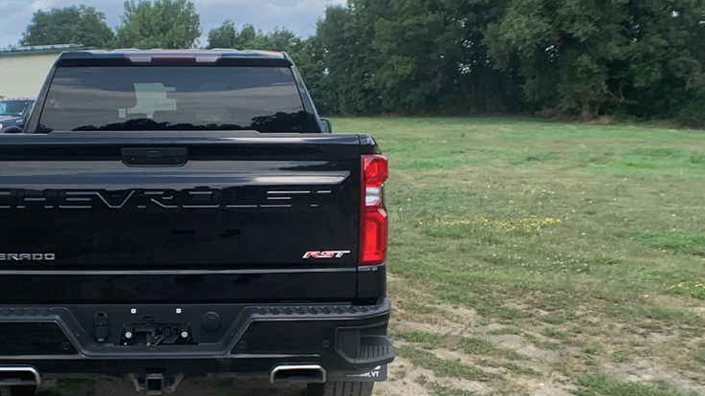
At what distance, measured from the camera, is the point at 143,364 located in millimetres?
3760

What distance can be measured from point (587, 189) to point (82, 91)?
1310 centimetres

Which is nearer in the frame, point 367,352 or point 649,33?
point 367,352

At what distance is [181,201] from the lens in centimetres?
378

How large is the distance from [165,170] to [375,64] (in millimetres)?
69944

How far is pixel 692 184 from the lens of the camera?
57.9 ft

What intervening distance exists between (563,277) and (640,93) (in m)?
50.9

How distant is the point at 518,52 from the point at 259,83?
2126 inches

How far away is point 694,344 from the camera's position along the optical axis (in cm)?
667

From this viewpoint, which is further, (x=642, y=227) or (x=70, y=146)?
(x=642, y=227)

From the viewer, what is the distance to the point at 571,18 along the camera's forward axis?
54.3 metres

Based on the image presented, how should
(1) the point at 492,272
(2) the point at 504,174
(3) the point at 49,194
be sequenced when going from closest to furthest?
(3) the point at 49,194, (1) the point at 492,272, (2) the point at 504,174

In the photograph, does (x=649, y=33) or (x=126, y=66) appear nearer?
(x=126, y=66)

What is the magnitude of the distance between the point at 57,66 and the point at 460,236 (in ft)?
23.5

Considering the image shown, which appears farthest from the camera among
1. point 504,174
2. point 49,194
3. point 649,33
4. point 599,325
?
point 649,33

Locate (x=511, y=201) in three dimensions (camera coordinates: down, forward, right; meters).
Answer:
(0.08, 15.02, 2.55)

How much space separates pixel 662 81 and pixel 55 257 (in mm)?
55959

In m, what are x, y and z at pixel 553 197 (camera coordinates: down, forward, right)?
(0.02, 15.52, 3.31)

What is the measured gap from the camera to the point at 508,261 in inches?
383

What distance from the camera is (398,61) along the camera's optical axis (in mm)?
66748

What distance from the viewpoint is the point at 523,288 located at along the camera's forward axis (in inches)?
332

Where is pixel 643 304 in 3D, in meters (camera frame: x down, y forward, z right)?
(0.92, 7.83, 2.41)

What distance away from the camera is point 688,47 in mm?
54352
